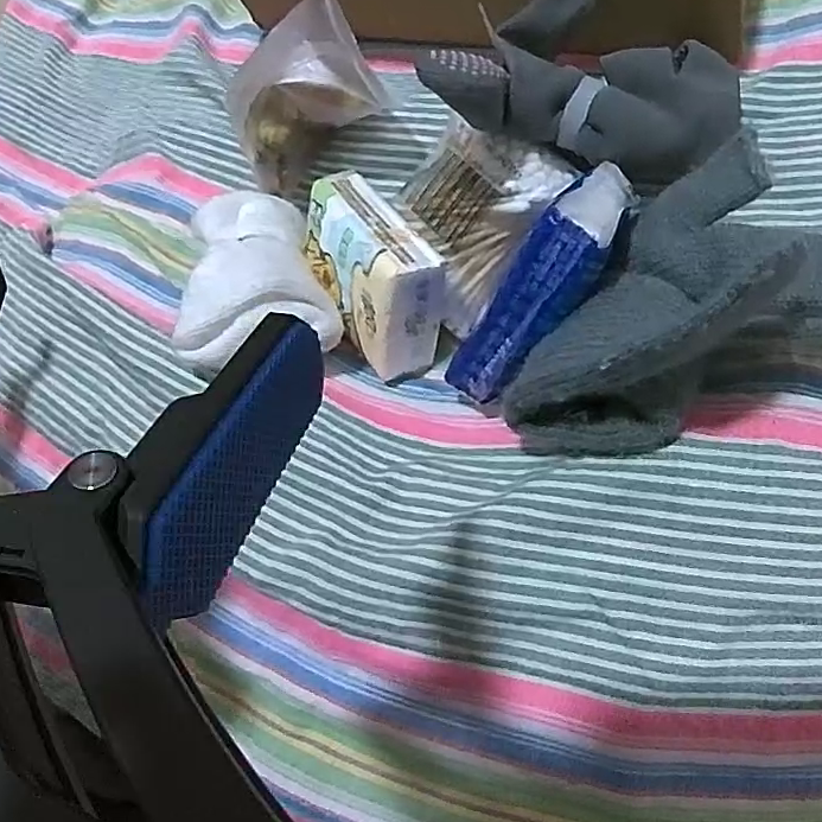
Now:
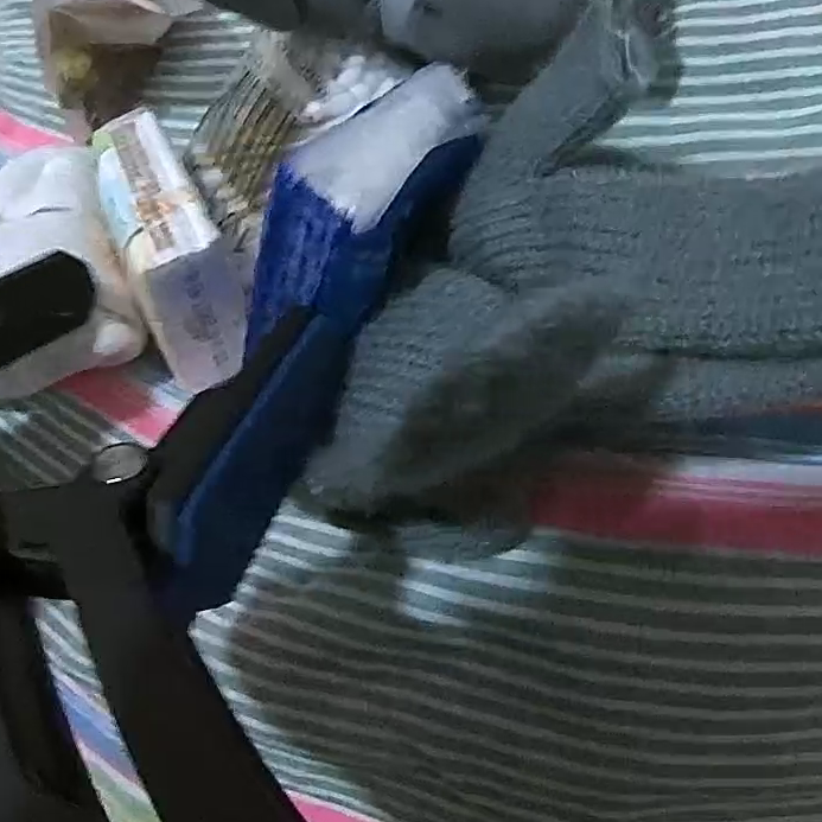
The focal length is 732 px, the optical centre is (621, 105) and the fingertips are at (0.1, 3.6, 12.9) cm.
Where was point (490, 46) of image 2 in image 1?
[630, 157]
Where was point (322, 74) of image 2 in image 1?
[512, 162]
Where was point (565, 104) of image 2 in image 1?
[721, 189]
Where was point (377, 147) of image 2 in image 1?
[598, 205]
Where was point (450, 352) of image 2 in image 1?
[653, 313]
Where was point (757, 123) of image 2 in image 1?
[796, 217]
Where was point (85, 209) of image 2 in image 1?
[292, 239]
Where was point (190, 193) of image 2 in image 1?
[412, 231]
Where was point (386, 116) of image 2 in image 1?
[596, 188]
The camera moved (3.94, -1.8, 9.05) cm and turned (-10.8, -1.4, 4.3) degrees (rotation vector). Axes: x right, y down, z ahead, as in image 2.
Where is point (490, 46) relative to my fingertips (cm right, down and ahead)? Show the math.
In image 1: (630, 157)
Lens distortion: small
Without the rotation = (630, 157) rotated by (10.8, 1.4, -4.3) degrees = (647, 17)
Shift in x = 647 - 490 = 157 px
Pixels from centre = 647 - 621 = 26 px
Depth = (focal length * move right - pixels from centre * move ahead) / shift = (732 * 3.94 - 26 * 9.05) / 157 = (2884.08 - 235.3) / 157 = 2648.78 / 157 = 16.9 cm
Right of the camera = (x - centre x) * depth / focal length = (490 - 621) * 16.9 / 732 = -3.0 cm
Down from the camera = (y - centre y) * depth / focal length = (46 - 105) * 16.9 / 732 = -1.4 cm
From the fingertips = (right, down, depth) - fingertips = (-3.0, -1.4, 16.9) - (0.1, 3.6, 12.9) = (-3.1, -5.0, 4.0) cm
Between the fingers? no
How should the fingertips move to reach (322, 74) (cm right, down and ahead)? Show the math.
In image 1: (512, 162)
Lens distortion: too large to triangulate
Depth by eye: about 16.3 cm
Right of the camera: about -7.1 cm
Down from the camera: about -0.7 cm
From the fingertips = (right, down, depth) - fingertips = (-7.1, -0.7, 16.3) - (0.1, 3.6, 12.9) = (-7.2, -4.3, 3.4) cm
Between the fingers? no
